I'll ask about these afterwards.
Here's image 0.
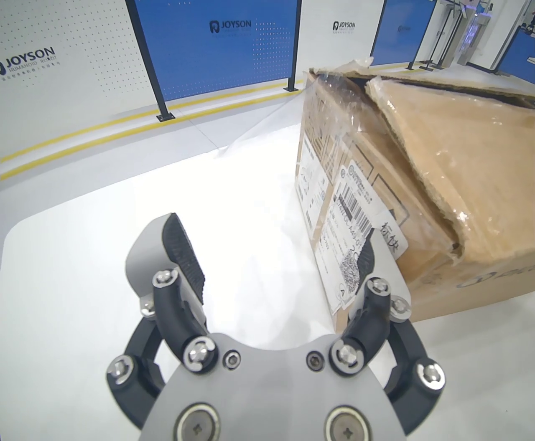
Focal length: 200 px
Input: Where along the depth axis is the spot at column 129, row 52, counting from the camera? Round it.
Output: I'd estimate 54in.
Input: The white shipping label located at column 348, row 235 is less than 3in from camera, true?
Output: No
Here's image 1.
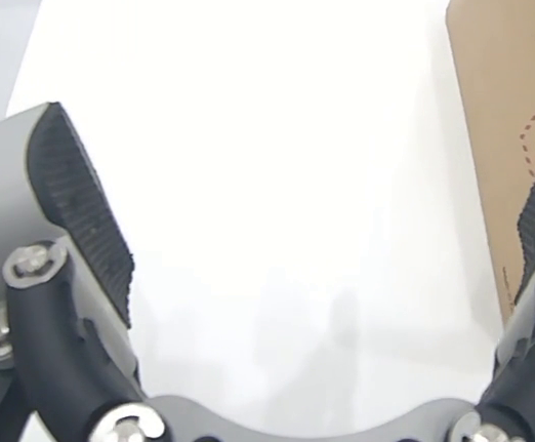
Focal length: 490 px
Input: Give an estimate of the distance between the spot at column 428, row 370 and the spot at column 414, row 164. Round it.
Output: It's about 5in.
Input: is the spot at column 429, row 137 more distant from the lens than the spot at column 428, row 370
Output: Yes
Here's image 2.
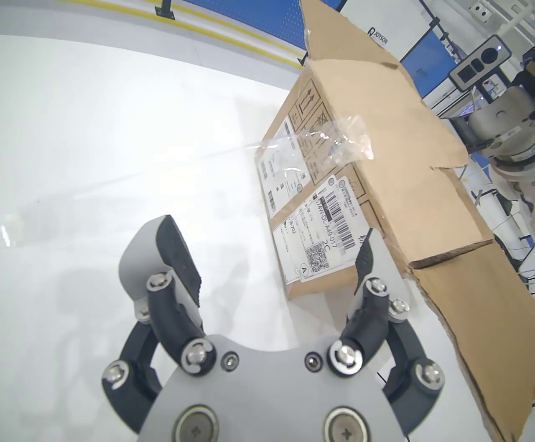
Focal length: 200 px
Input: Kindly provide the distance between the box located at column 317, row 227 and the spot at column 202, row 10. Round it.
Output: I get 89in.
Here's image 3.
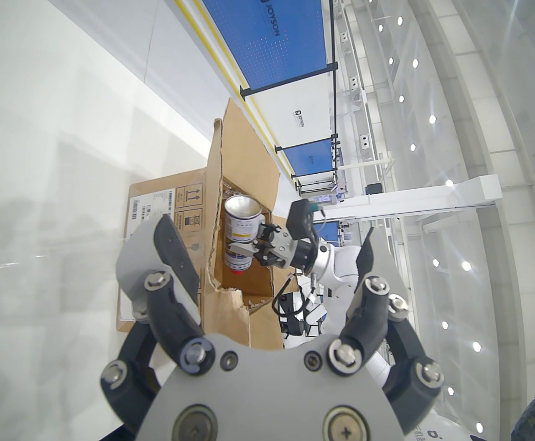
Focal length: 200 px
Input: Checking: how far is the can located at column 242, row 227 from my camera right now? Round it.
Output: 14in or so.
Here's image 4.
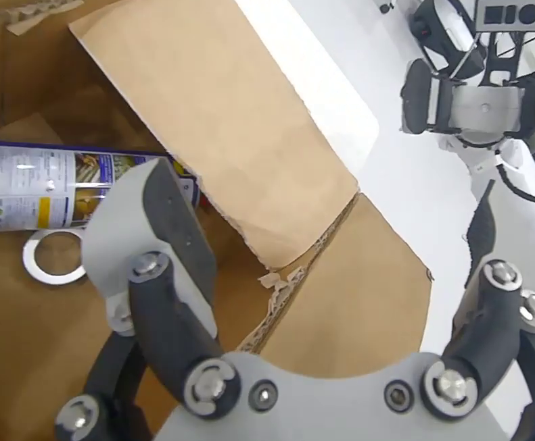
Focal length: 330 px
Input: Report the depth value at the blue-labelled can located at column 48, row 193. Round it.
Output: 10in, roughly.
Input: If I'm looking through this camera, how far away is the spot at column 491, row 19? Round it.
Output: 9in or so.
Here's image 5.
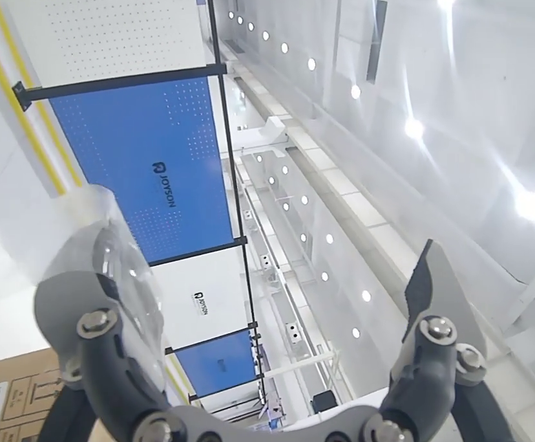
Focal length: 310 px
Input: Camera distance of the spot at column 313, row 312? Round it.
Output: It's roughly 288in from the lens.
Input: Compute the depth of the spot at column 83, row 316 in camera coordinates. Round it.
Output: 3in.
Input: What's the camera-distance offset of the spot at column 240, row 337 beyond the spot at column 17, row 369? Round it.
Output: The gap is 136in.
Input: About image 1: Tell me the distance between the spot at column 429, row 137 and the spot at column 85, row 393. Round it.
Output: They're about 12in apart.
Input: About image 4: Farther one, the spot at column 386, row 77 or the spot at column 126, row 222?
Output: The spot at column 386, row 77 lies farther out.
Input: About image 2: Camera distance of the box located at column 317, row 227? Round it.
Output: Looks like 8in.
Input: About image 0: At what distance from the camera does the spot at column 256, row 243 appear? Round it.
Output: Around 10in.
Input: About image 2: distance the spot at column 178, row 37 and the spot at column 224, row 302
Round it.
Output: It comes to 77in.
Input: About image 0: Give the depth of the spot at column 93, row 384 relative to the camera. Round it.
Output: It's about 7in away.
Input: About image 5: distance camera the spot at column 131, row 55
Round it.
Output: Approximately 70in.
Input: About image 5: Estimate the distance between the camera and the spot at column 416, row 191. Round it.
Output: Around 223in.
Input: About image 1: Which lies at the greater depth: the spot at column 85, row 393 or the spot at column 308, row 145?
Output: It would be the spot at column 308, row 145.
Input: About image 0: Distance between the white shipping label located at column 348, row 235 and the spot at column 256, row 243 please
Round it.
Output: It's about 5in.
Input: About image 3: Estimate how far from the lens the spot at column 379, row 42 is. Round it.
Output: Around 231in.
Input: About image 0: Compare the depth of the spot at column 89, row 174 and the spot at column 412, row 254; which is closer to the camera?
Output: That's the spot at column 412, row 254.
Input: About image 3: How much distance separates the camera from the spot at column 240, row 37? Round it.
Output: Somewhere near 71in.
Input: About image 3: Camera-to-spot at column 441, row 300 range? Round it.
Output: The depth is 213in.
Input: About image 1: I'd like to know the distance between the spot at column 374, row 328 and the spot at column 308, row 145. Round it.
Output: I get 5in.
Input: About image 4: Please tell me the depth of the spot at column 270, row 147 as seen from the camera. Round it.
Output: Looks like 10in.
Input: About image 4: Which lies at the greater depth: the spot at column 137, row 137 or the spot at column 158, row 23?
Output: The spot at column 137, row 137 is the more distant one.
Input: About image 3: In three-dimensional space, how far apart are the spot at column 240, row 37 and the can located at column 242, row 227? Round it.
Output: Best guess: 90in.
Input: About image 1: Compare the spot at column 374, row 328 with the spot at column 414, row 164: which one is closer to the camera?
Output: The spot at column 374, row 328, I think.
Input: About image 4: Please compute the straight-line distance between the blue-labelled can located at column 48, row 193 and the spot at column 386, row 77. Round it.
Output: Looks like 81in.
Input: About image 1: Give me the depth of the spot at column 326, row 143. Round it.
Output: I'd estimate 13in.
